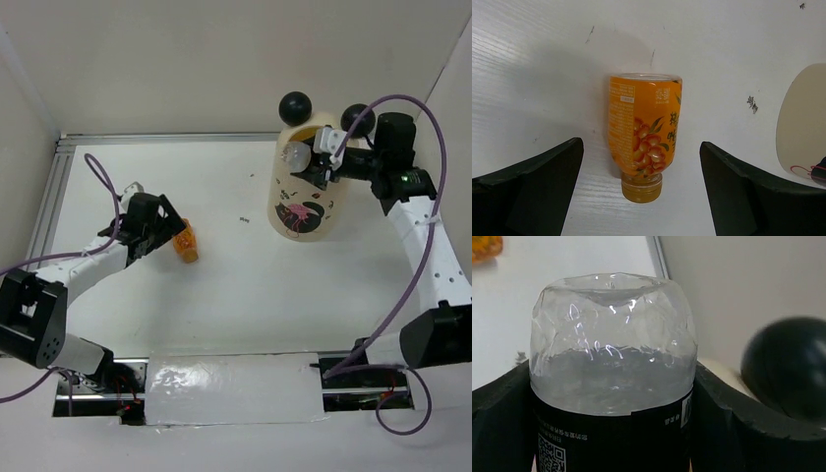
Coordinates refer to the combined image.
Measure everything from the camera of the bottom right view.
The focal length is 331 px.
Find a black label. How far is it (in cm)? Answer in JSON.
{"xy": [612, 466], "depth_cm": 10.1}
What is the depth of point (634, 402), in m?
0.101
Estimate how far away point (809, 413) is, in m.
0.191
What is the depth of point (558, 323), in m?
0.109
